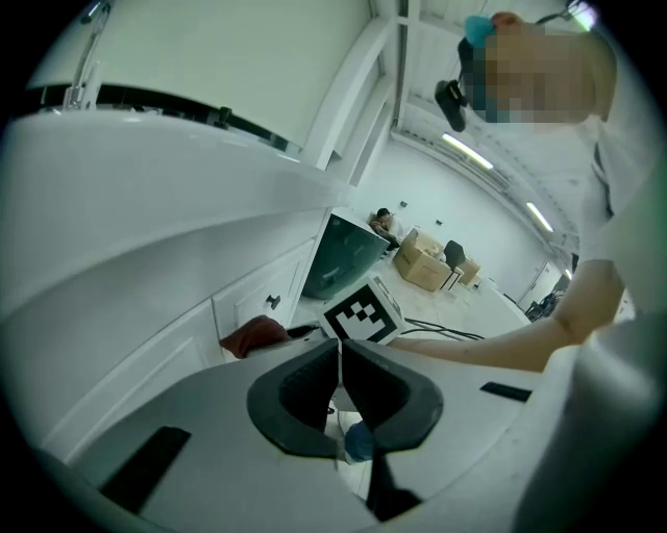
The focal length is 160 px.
(1) Guess how far the cloth near x=252, y=336 is from the lens. Measure in centimeters.
Solution: 18.0 cm
(2) Say the depth of point x=208, y=338. Measure in centimeters.
Solution: 14.8 cm
(3) Checking: how far is point x=263, y=256 from my camera right now in centimeters?
Solution: 20.5 cm
(4) With point x=235, y=175 as zero, what's the depth of point x=479, y=254 in centimeters?
Solution: 379.9 cm
(5) Tell me the distance between the cloth near x=252, y=336 and point x=393, y=286. Measure in centimeters.
Solution: 187.2 cm
(6) Depth reading at point x=289, y=222 in centimeters?
Solution: 23.1 cm
(7) If I drew a straight line from point x=455, y=151 to point x=208, y=338, how long would it be in centimeters?
Solution: 493.6 cm
(8) From the viewpoint of this shot, is point x=455, y=151 under 490 cm away?
Solution: yes
